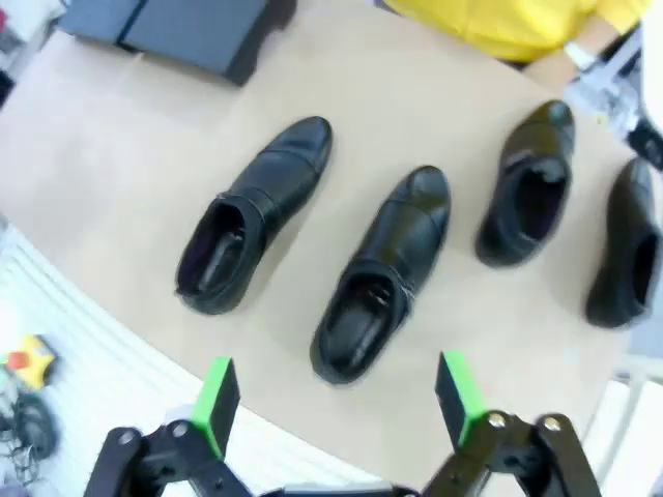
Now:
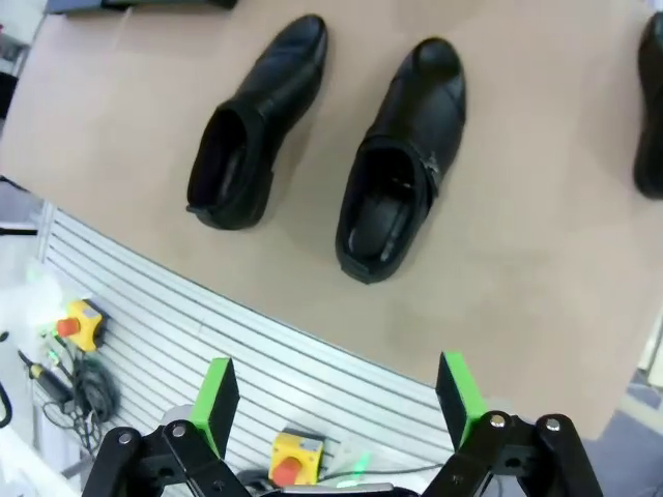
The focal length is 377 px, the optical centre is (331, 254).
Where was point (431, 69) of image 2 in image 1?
[422, 198]
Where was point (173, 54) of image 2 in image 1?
[176, 118]
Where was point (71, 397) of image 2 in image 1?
[11, 426]
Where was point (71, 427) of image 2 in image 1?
[7, 455]
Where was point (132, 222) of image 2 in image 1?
[106, 279]
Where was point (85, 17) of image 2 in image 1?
[94, 45]
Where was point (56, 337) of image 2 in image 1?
[4, 366]
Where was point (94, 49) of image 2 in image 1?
[97, 86]
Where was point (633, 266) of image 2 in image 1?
[573, 385]
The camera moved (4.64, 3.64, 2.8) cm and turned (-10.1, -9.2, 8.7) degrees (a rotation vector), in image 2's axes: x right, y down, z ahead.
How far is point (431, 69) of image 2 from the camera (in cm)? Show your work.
Match in image 1: (422, 198)
Lens distortion: too large to triangulate
Depth by eye ≈ 34.5 cm
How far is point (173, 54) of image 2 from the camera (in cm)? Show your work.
Match in image 1: (176, 118)
Lens distortion: too large to triangulate
Depth by eye ≈ 45.7 cm
